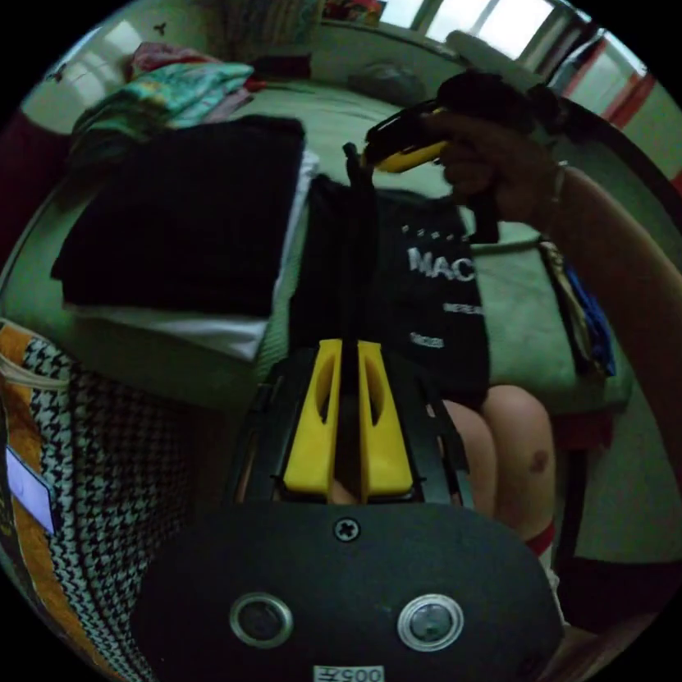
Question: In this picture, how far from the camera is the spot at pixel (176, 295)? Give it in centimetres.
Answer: Maybe 25.3cm.

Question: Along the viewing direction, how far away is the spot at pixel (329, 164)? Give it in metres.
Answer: I'd say 0.466m.

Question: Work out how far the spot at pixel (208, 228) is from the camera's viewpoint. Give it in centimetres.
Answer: About 26.3cm from the camera.

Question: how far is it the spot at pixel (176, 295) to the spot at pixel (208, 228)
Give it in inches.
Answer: Around 3.9in, point to point.

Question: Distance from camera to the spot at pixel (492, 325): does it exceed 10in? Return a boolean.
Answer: True

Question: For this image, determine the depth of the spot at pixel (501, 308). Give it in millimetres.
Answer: 435mm from the camera.

